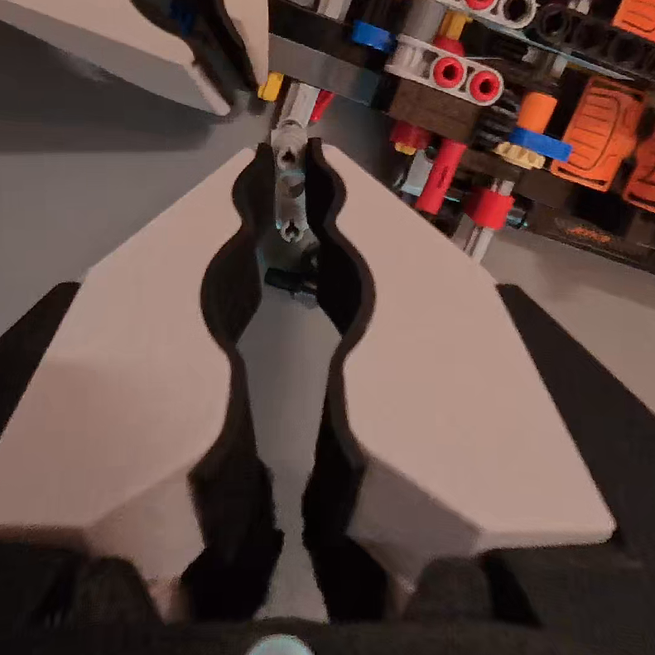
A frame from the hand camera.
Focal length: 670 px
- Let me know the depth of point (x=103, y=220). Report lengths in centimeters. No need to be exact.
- about 16 cm
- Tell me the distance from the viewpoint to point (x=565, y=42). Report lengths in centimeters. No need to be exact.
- about 13 cm
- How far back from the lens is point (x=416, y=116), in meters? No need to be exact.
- about 0.13 m
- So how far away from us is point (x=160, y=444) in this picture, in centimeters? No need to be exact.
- about 7 cm
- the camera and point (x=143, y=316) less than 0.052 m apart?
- no
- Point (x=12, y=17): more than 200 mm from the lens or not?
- no
